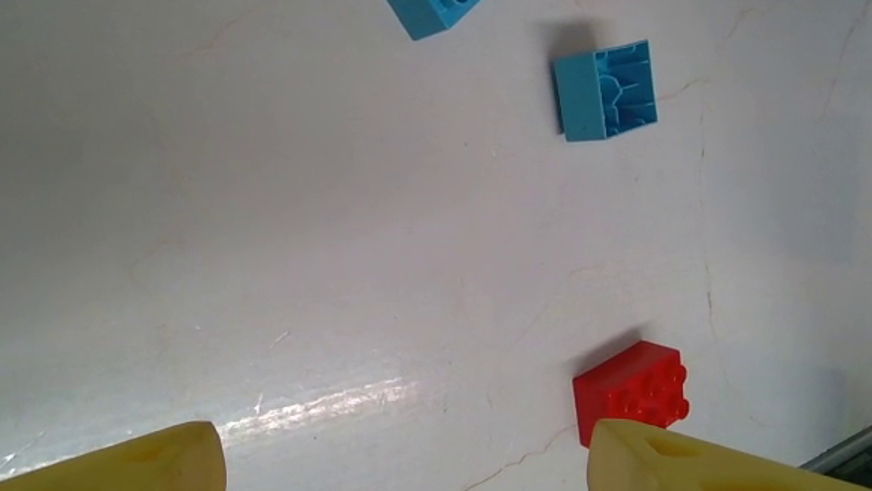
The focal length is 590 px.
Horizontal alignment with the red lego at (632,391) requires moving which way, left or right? With respect to the fingers, the red lego at (632,391) is located on the right.
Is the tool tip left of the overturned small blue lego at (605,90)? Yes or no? yes
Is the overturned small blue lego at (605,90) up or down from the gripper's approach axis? In gripper coordinates, pointing straight at the overturned small blue lego at (605,90) requires the gripper to move up.
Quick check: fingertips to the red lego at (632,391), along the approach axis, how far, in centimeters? The approach depth from the fingertips to the red lego at (632,391) is about 12.0 centimeters.
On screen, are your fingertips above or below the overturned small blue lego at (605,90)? The fingertips appear below the overturned small blue lego at (605,90) in the picture.
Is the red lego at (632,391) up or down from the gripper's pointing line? In the gripper's frame, the vertical direction toward the red lego at (632,391) is down.
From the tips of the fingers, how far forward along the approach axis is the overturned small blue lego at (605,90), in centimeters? The overturned small blue lego at (605,90) lies ahead of the gripper tips, along the gripper axis, by 16.2 centimeters.
